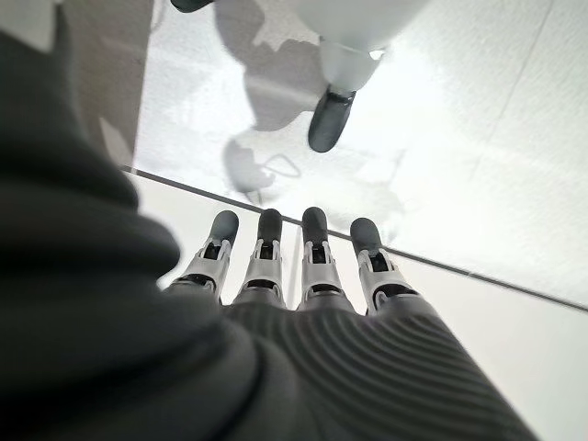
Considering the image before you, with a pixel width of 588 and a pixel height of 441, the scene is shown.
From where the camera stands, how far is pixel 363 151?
1.861ft

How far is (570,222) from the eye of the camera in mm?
555

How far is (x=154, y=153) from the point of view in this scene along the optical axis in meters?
0.62

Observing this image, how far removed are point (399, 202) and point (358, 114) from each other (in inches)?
8.02

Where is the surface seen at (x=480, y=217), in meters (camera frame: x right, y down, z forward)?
(0.441, -0.009, 0.577)

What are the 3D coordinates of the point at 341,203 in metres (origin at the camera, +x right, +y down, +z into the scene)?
(0.156, -0.041, 0.604)

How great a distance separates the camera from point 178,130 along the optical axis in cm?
59.9

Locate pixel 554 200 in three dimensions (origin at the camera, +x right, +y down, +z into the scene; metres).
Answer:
(0.576, -0.042, 0.548)

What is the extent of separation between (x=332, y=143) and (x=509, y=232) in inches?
16.61

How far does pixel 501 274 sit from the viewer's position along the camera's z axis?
23.76 inches

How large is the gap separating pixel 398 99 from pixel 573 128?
33.6 cm

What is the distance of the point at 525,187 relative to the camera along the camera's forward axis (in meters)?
0.55

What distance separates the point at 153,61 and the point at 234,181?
292mm

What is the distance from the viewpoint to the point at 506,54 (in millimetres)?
487

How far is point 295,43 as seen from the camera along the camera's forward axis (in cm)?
52.2

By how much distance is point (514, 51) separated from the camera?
0.48 meters

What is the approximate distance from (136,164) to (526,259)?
88.9 centimetres

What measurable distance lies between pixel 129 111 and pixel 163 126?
0.07m
